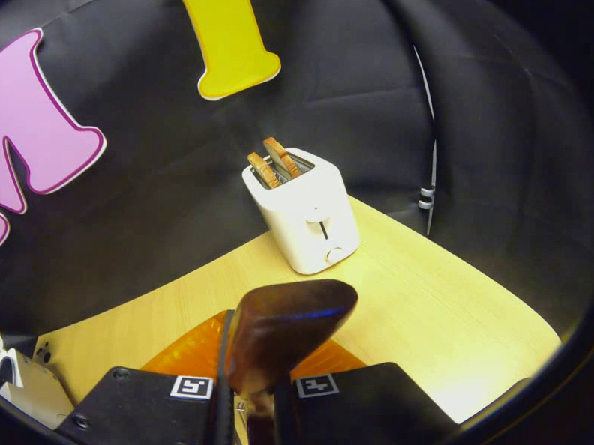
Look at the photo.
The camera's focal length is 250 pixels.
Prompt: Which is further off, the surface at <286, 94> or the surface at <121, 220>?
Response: The surface at <286, 94>

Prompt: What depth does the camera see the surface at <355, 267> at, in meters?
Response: Approx. 0.376 m

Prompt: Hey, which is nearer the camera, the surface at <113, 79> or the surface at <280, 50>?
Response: The surface at <113, 79>

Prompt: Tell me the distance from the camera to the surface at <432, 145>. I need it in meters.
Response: Approx. 0.481 m

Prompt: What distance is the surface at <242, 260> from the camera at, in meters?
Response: Approx. 0.475 m

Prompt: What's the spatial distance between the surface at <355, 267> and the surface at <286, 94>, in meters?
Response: Approx. 0.364 m

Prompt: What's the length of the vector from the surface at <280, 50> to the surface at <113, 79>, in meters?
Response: Approx. 0.288 m

